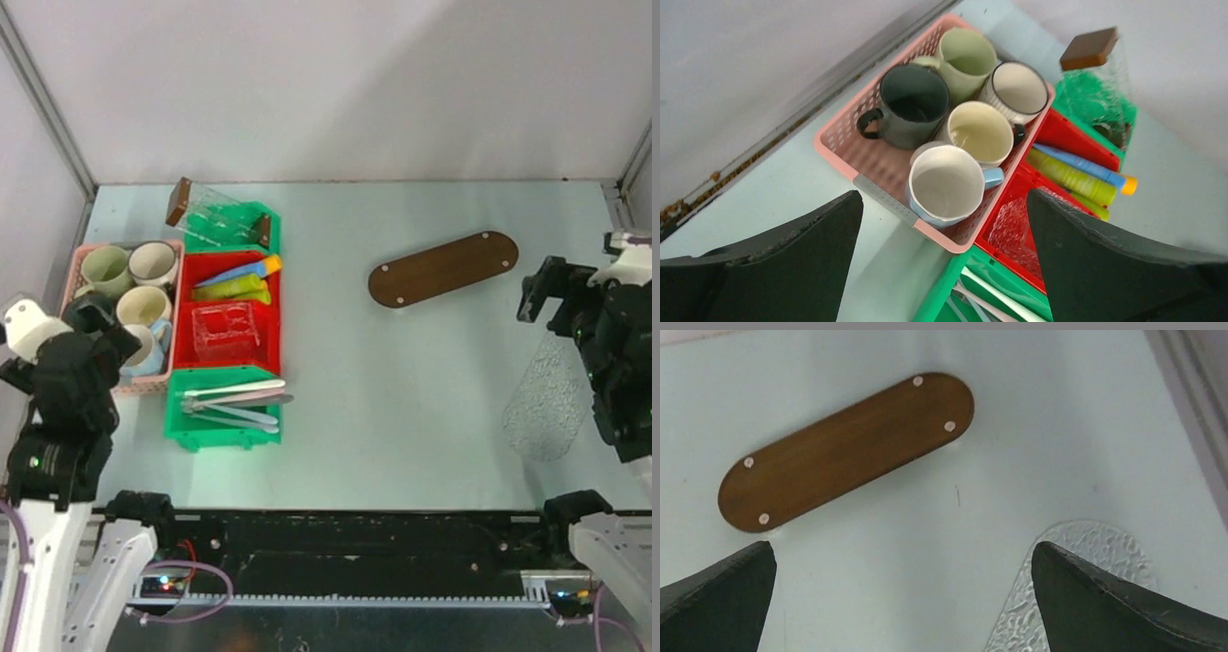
From the viewpoint of this photo, point x=816, y=436 is forty-nine centimetres away.
From the viewpoint of this photo, the oval wooden tray located at x=847, y=450 is forty-eight centimetres away.
From the viewpoint of this photo, point x=923, y=540 is forty-five centimetres away.
From the viewpoint of this photo, point x=983, y=623 is forty-one centimetres away.
